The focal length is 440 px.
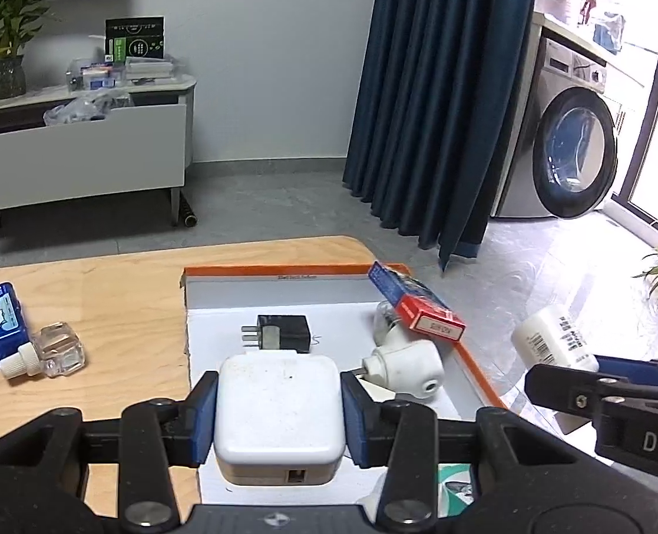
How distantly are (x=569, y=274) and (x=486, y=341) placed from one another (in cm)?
73.6

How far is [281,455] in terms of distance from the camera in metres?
0.117

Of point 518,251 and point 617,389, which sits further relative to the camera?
point 518,251

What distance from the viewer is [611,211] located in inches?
93.97

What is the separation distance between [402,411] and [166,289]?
15.38 inches

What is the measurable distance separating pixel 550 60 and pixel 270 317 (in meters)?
1.670

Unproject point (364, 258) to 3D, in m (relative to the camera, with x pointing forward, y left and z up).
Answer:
(0.574, -0.046, 0.012)

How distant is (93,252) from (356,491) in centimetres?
110.9

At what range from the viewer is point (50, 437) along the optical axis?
0.076 m

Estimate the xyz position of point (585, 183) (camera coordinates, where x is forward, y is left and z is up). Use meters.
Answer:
(1.522, -1.023, 0.336)

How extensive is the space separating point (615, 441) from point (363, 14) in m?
1.760

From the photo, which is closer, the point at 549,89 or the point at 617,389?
the point at 617,389

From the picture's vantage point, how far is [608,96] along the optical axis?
5.927ft

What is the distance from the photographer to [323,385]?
5.39 inches

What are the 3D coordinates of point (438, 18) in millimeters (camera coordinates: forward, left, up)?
(1187, -356, 767)

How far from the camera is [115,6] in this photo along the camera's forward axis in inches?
45.05

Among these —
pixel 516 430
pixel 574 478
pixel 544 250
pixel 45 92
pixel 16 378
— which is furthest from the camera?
pixel 544 250

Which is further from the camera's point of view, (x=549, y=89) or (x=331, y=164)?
(x=331, y=164)

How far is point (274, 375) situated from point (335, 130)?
1781 millimetres

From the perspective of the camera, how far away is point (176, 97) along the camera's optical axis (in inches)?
43.78

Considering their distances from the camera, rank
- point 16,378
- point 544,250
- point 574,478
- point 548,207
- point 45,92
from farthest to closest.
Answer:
point 544,250, point 548,207, point 45,92, point 16,378, point 574,478

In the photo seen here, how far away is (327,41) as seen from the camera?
1.548 metres

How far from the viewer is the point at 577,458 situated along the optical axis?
7.4 cm
